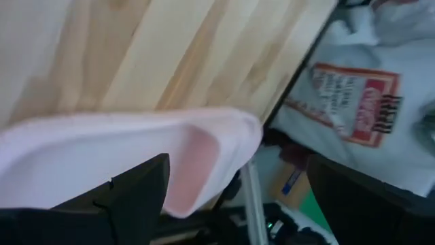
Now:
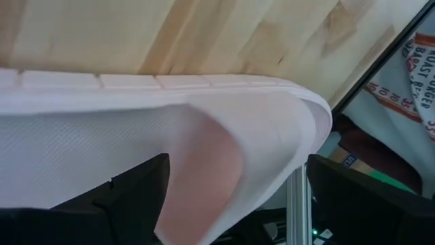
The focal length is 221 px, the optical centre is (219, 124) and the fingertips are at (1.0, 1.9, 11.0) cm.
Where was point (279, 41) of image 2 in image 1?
[224, 88]
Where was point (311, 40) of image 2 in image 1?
[242, 86]
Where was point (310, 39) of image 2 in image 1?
[241, 85]
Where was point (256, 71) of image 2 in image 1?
[214, 105]
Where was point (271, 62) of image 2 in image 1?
[221, 100]
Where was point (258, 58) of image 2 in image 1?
[214, 98]
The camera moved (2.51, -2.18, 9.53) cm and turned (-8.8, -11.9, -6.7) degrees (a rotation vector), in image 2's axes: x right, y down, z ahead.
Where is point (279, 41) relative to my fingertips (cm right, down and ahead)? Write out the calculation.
Same point in image 1: (224, 88)
Lens distortion: small
With the camera's turn undone = (224, 88) rotated by (8.8, 11.9, 6.7) degrees = (279, 54)
Shift in y = 54 - 41 = 13 px
Pixels from centre = 54 - 124 = -70 px
Depth = (focal length * move down - pixels from centre * move ahead) / shift = (221 * (-2.18) - (-70) * 9.53) / 13 = (-481.78 - (-667.1)) / 13 = 185.32 / 13 = 14.3 cm
Right of the camera = (x - centre x) * depth / focal length = (279 - 219) * 14.3 / 221 = 3.9 cm
Down from the camera = (y - centre y) * depth / focal length = (41 - 124) * 14.3 / 221 = -5.4 cm
Offset = (right, down, depth) - fingertips = (3.9, -5.4, 14.3) - (1.0, 1.9, 11.0) = (2.9, -7.3, 3.3) cm
Is that point where the fingertips would close? no
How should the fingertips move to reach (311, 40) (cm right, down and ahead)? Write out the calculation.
Same point in image 1: (242, 86)
Lens distortion: small, but the point shifts too little to triangulate reliably
Estimated depth: about 15.9 cm
Right of the camera = (x - centre x) * depth / focal length = (311 - 219) * 15.9 / 221 = 6.6 cm
Down from the camera = (y - centre y) * depth / focal length = (40 - 124) * 15.9 / 221 = -6.0 cm
Offset = (right, down, depth) - fingertips = (6.6, -6.0, 15.9) - (1.0, 1.9, 11.0) = (5.6, -7.9, 4.9) cm
Is that point where the fingertips would close? no
